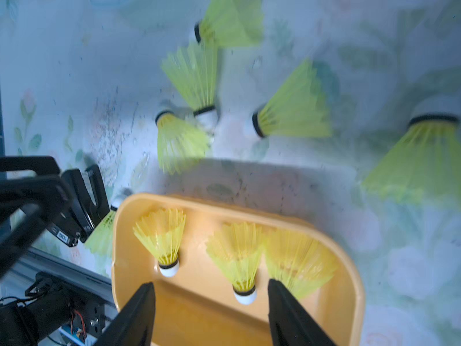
Query: Quick sanity check: is the partly hidden shuttlecock @ (234, 245) closer than 3 inches to the end effector tips?
Result: no
